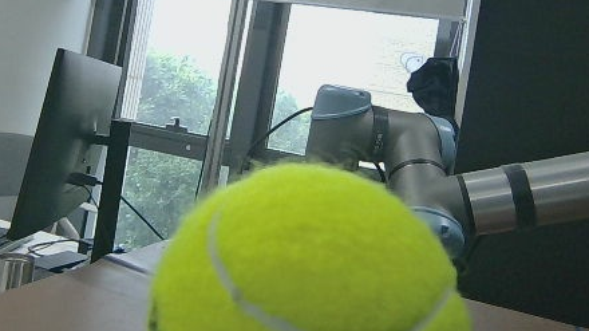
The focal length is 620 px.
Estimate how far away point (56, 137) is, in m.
1.077
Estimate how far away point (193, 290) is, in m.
0.146
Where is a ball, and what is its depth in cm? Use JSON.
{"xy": [303, 292], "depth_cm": 13.6}
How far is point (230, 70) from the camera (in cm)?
143.0
